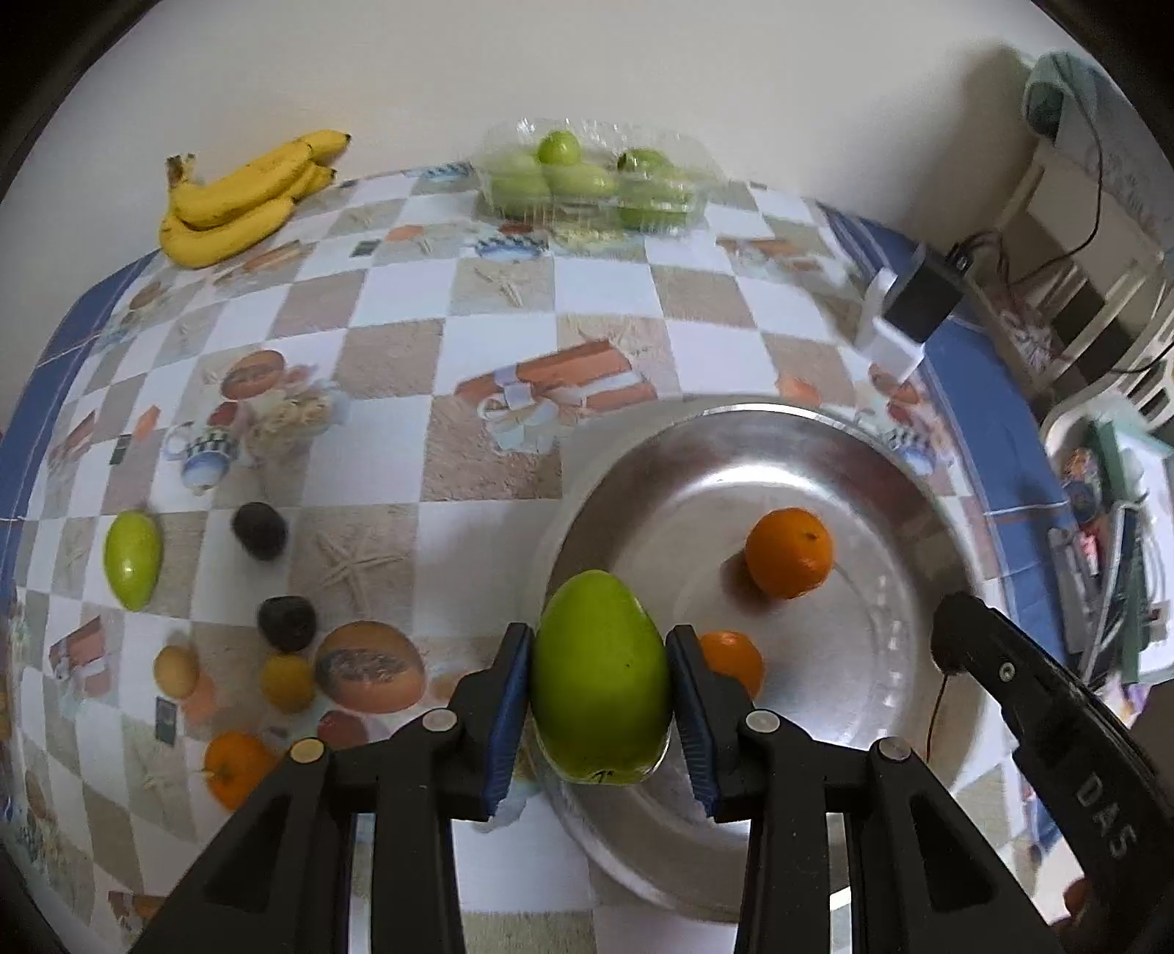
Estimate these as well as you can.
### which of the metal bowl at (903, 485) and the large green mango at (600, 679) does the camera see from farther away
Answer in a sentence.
Of the metal bowl at (903, 485) and the large green mango at (600, 679), the more remote from the camera is the metal bowl.

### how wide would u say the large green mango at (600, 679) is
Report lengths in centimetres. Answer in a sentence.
The real width of the large green mango at (600, 679) is roughly 3.3 centimetres.

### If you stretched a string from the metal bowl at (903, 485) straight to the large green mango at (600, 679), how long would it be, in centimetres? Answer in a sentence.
A straight line from the metal bowl at (903, 485) to the large green mango at (600, 679) would be 20.3 centimetres long.

